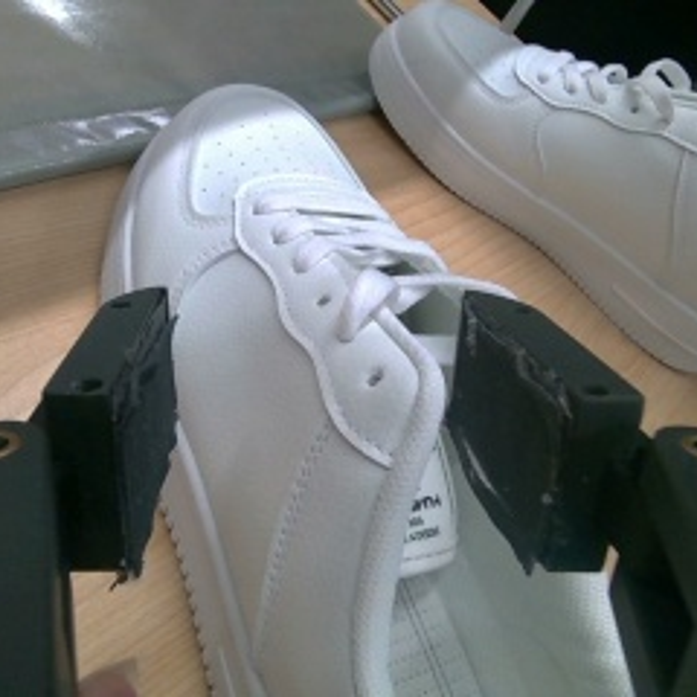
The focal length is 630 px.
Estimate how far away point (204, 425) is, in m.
0.172
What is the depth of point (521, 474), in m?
0.089
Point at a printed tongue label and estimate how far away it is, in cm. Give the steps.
Pixel: (431, 535)
Edges: (426, 571), (444, 459)
Size in the image = √((444 − 426)² + (571 − 459)²) = 113 px
Physical size ≈ 3.3 cm
Depth = focal length × physical size ÷ size in the image = 630 × 3.3 ÷ 113 = 18.4 cm
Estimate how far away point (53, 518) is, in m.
0.065
